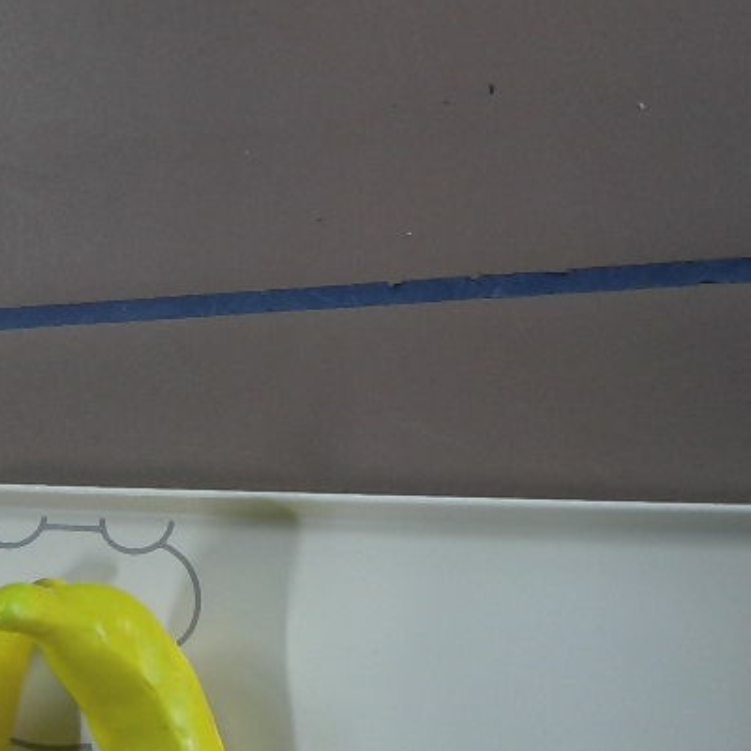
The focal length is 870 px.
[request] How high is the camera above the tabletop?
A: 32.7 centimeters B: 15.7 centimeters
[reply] A
